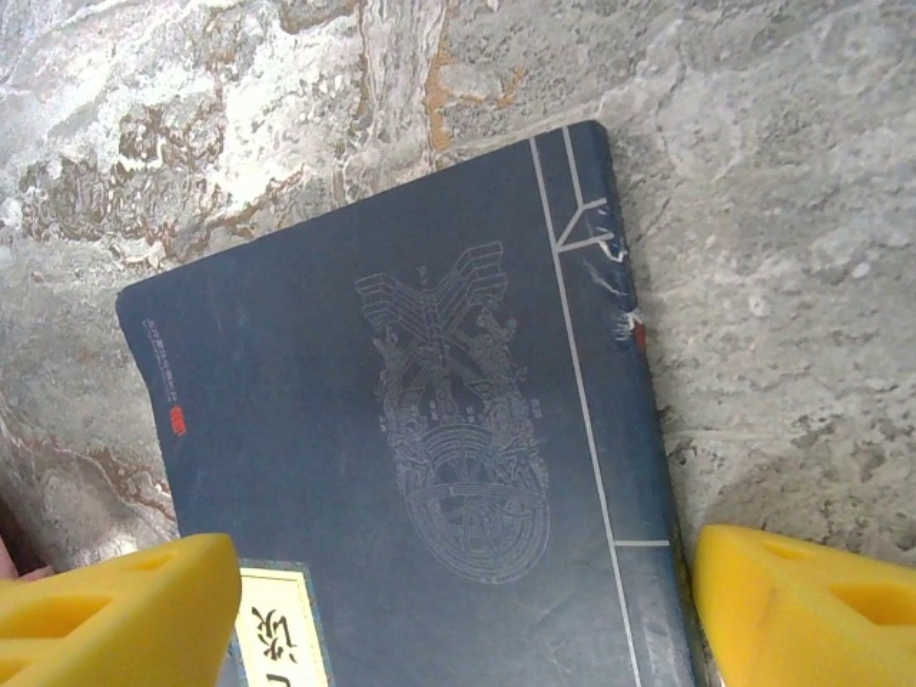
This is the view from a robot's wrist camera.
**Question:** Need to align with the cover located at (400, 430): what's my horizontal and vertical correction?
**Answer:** left by 0.013 meters and up by 0.009 meters

